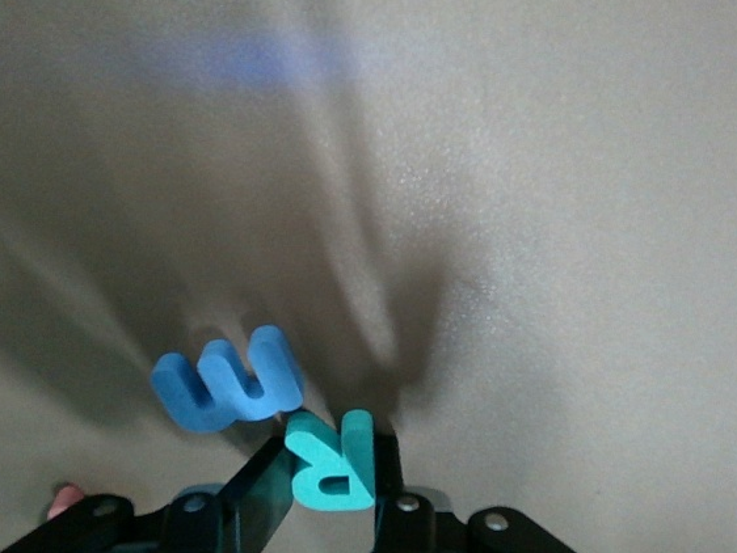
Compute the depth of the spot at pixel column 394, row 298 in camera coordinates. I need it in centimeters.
13.3 cm
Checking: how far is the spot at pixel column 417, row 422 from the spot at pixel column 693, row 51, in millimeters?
115 mm
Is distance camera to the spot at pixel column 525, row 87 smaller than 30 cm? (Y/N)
Y
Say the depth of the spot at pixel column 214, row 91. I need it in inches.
4.3 in
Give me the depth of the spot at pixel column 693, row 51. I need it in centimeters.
11.1 cm
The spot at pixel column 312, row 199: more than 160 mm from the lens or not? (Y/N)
N
